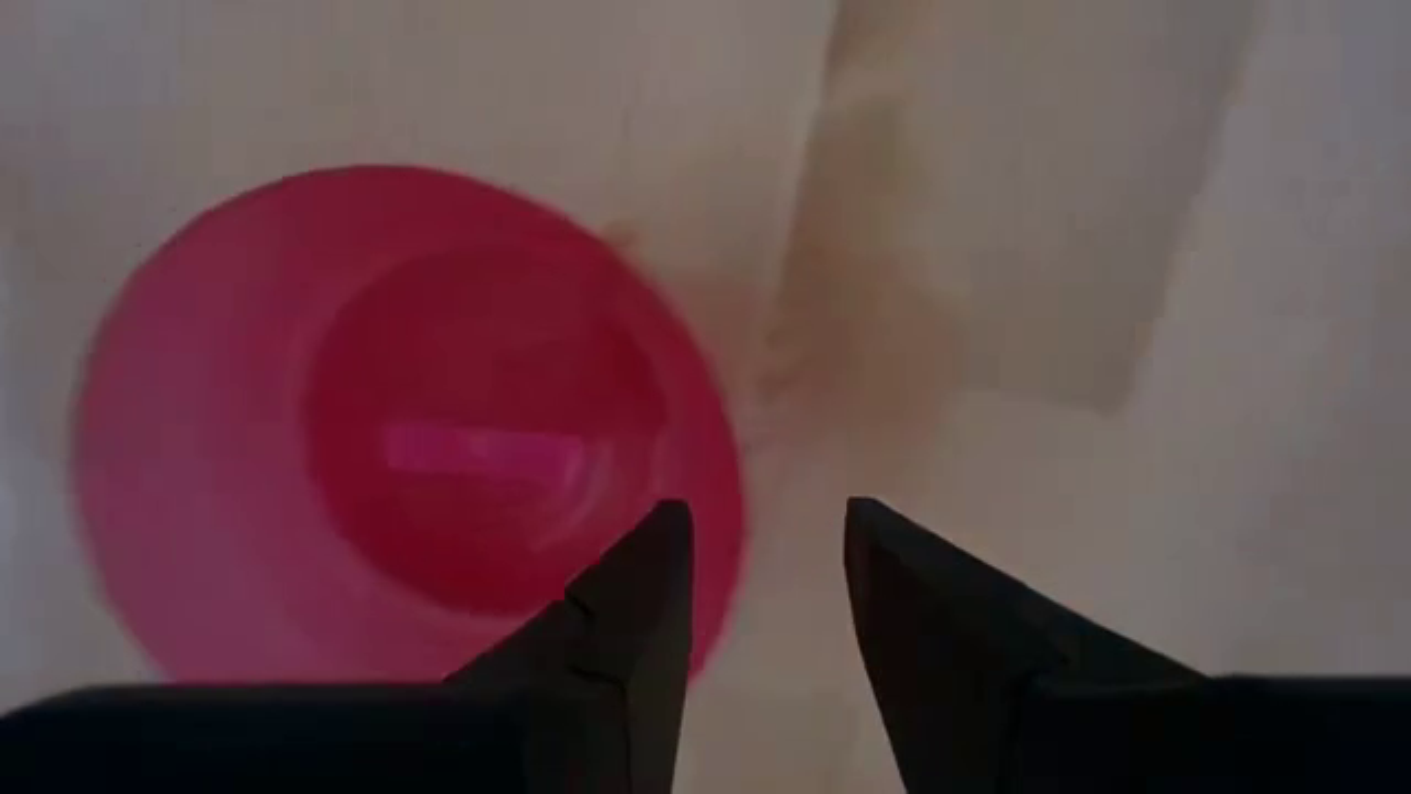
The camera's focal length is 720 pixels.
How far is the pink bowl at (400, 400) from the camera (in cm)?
17.9
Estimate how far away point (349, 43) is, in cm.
15.3
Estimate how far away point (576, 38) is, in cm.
15.3
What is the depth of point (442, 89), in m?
0.155
